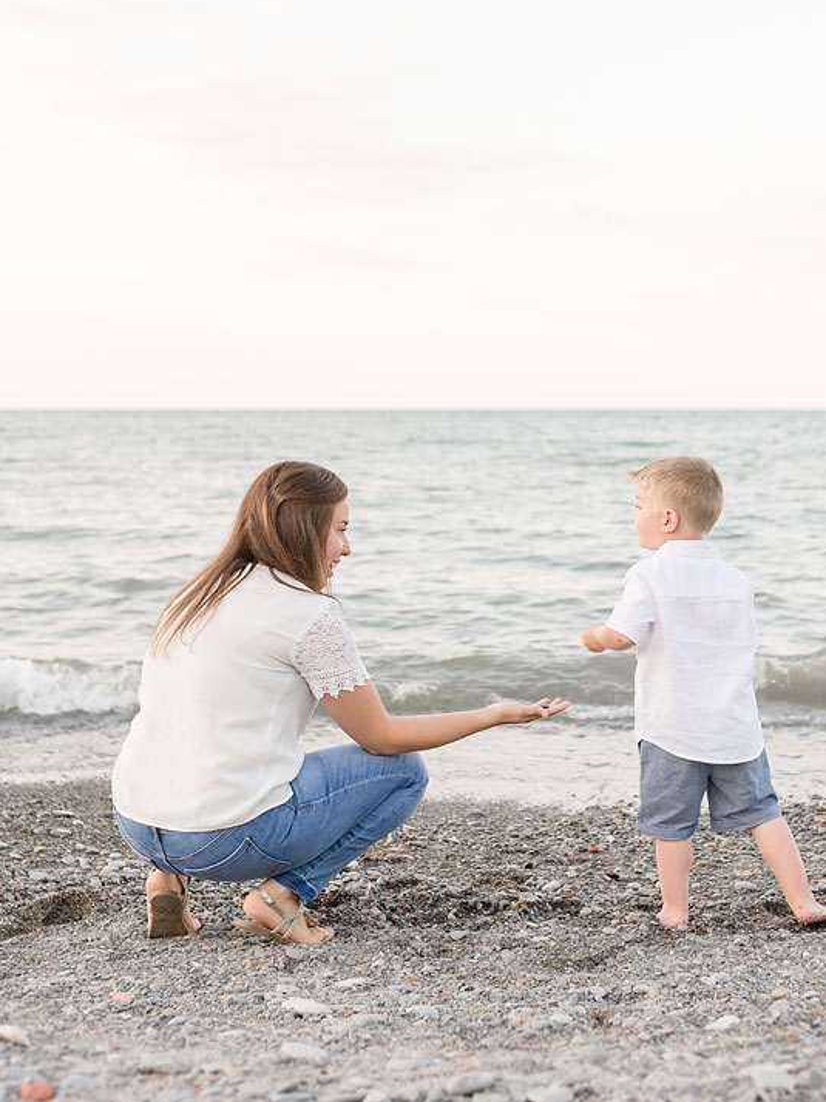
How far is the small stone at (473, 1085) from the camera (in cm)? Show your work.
Edges: (444, 1090), (495, 1075)
Actual span ≈ 11.8 cm
Span in pixels = sqrt((495 - 444)^2 + (1090 - 1075)^2) = 53 px
Focal length ≈ 1100 px
Distance = focal length * actual span / span in pixels = 1100 * 11.8 / 53 = 244.9 cm
